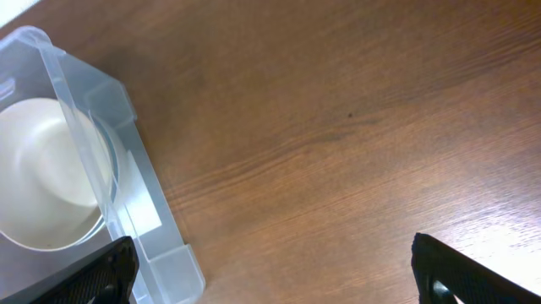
1. Does the end effector have to travel left to line up with the container at (57,84)?
yes
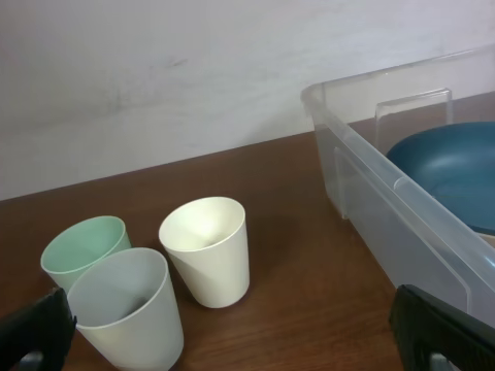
2. Does the end effector have to travel left to line up with the blue bowl at (487,165)?
no
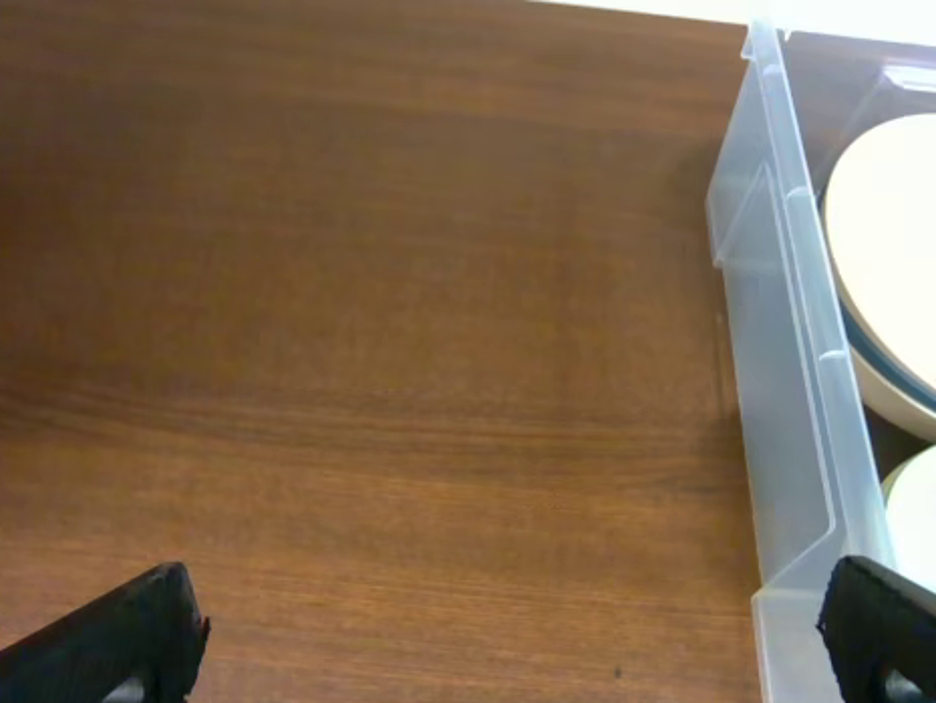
3. Does the end effector have to travel left to line up with the container at (904,77)?
no
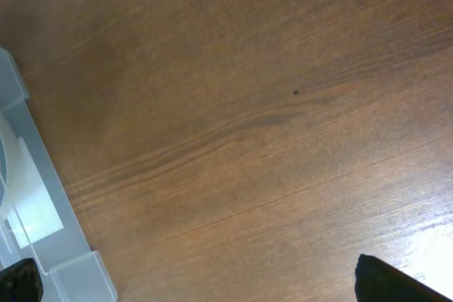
4. Does the end effector have to travel left to line up with the container at (33,229)?
yes
